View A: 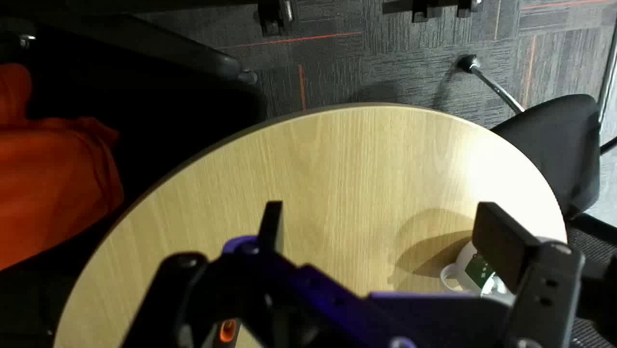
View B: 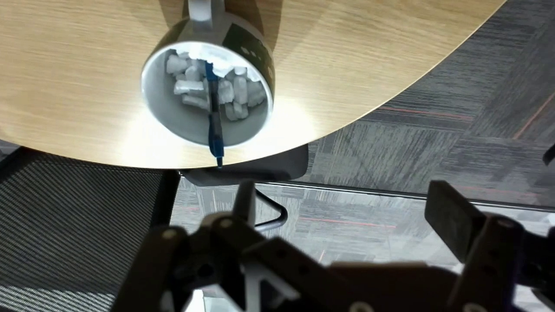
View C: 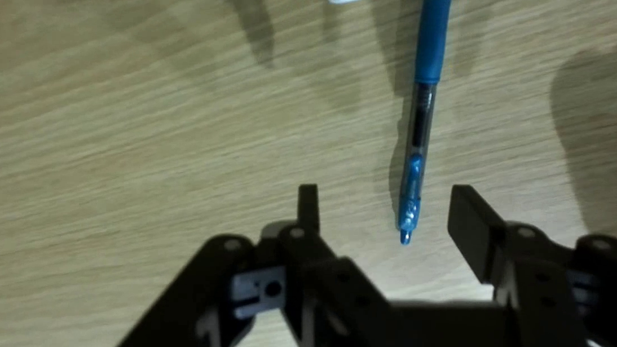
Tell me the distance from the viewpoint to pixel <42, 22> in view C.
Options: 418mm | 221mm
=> 221mm
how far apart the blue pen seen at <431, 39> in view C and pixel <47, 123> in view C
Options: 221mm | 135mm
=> 221mm
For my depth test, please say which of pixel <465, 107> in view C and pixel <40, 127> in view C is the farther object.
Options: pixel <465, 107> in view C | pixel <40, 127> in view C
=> pixel <40, 127> in view C
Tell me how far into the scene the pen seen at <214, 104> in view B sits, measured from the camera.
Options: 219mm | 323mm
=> 323mm
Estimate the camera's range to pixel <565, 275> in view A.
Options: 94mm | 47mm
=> 94mm
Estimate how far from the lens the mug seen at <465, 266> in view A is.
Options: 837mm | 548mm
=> 548mm
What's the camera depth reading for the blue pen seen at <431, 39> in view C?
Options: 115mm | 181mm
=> 181mm
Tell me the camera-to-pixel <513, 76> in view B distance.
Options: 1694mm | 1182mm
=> 1182mm
